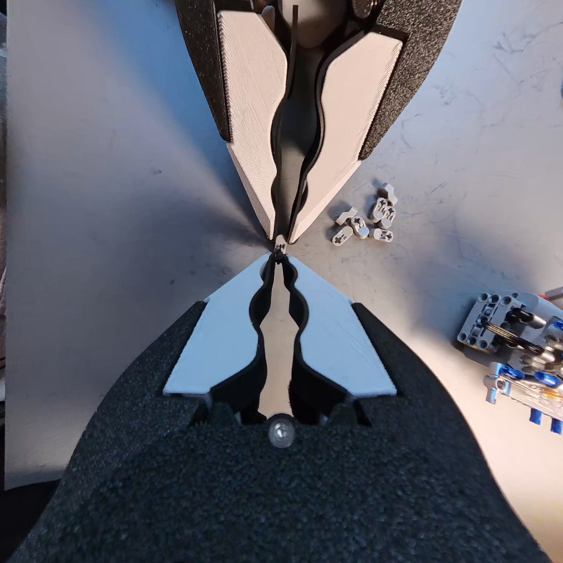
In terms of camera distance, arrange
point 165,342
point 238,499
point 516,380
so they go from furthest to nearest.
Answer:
point 516,380 > point 165,342 > point 238,499

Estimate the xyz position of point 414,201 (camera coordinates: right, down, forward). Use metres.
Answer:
(0.095, -0.057, 0.169)

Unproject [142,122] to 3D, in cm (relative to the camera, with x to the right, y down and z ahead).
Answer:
(-8.9, -10.2, 15.1)

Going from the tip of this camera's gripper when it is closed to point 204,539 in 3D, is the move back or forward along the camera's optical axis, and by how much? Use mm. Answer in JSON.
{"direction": "back", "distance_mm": 114}

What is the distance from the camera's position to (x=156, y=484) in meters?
0.04

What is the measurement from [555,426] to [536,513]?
124mm

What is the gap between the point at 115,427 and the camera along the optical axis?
5.6 cm

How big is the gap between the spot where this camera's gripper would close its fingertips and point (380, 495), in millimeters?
123

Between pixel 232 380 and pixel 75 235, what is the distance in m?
0.16

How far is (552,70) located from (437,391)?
10.08 inches

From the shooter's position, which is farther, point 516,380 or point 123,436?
point 516,380

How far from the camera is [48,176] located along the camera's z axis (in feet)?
0.49

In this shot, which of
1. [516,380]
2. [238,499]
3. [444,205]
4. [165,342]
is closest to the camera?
[238,499]

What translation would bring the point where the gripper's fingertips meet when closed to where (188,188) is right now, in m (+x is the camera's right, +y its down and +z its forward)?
(-0.062, -0.047, 0.004)

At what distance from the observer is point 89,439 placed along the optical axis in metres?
0.05

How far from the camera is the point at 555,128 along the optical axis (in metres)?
0.17

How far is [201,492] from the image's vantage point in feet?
0.14

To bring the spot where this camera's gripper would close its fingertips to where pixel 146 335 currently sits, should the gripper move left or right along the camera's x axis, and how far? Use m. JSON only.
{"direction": "left", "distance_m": 0.093}

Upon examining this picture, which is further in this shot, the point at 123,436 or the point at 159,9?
the point at 159,9

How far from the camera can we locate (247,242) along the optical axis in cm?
16.2

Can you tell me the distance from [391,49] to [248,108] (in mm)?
56

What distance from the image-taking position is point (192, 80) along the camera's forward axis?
0.498 ft

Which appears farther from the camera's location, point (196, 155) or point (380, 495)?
point (196, 155)

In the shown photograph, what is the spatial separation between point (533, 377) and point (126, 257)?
25.3 cm

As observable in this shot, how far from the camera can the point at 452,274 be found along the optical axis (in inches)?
6.89

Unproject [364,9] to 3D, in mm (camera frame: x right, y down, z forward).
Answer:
(27, -88, 77)

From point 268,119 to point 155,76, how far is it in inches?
4.20
